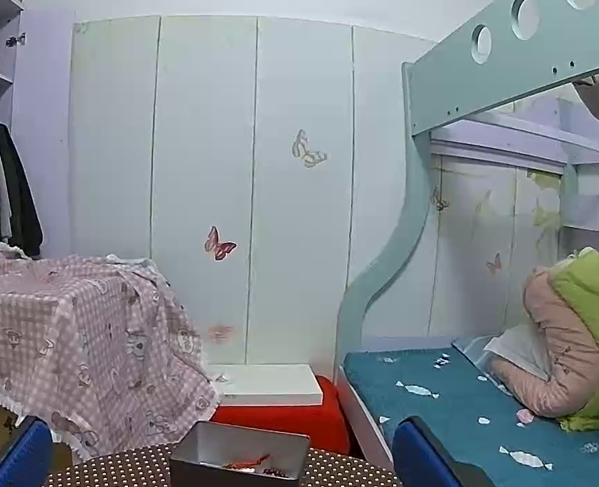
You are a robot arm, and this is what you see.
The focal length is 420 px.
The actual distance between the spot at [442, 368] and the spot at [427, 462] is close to 5.4 feet.
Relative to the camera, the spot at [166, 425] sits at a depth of 4.1 feet.
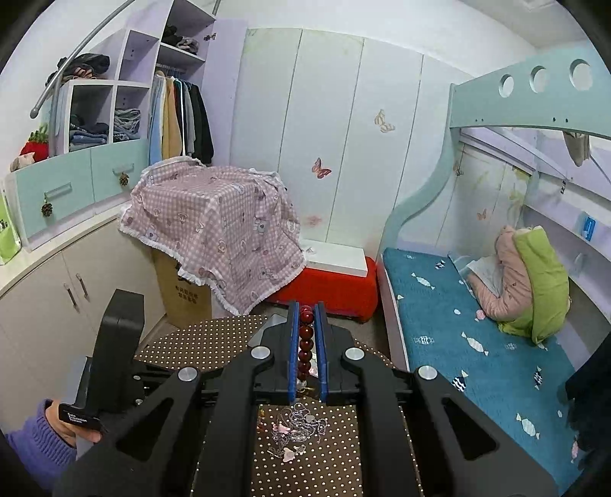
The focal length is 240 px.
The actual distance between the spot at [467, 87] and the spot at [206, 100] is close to 5.3 feet.
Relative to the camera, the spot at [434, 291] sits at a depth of 3.8 feet.
